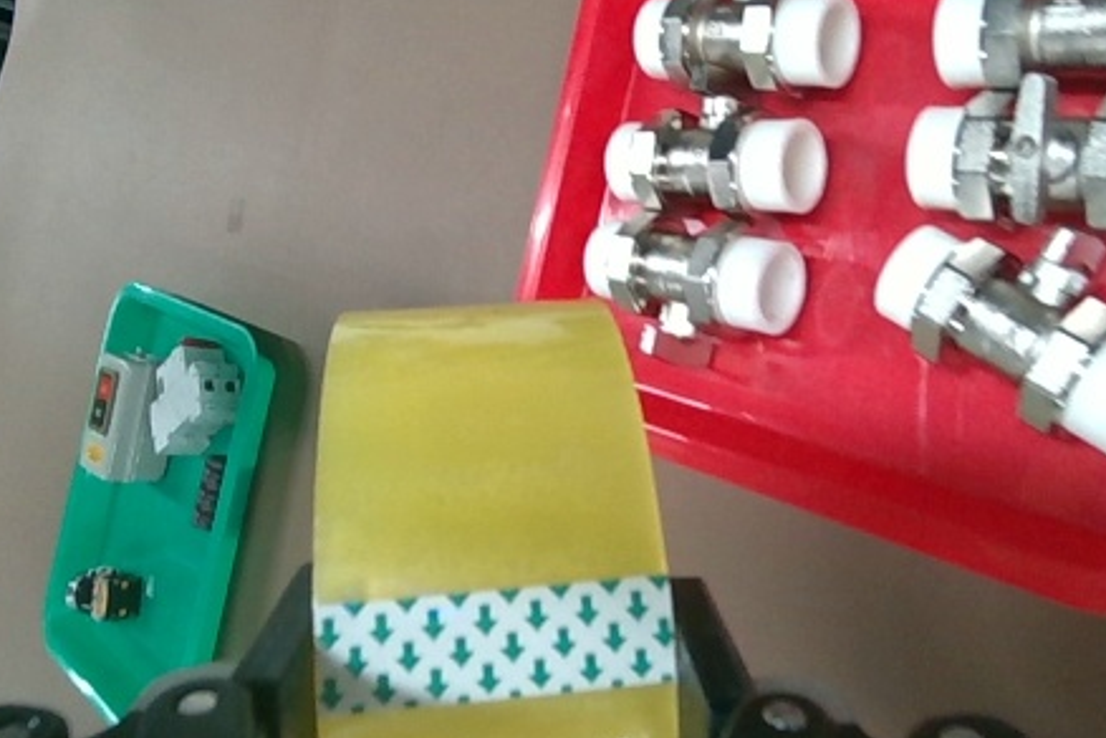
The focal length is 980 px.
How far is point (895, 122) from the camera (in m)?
0.426
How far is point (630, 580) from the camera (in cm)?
14.3
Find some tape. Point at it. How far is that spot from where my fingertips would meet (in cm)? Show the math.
Where the fingertips would meet: pixel (512, 623), depth ~ 16.4 cm
Tape: pixel (491, 466), depth ~ 14.9 cm
Forward = object depth - fingertip depth = 14.9 - 16.4 = -1.5 cm
Right of the fingertips ~ -0.2 cm
Down from the fingertips ~ -2.9 cm
Straight-line distance = sqrt(forward**2 + right**2 + down**2) = sqrt((-1.5)**2 + (-0.2)**2 + (-2.9)**2) = 3.3 cm
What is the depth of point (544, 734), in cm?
13.6
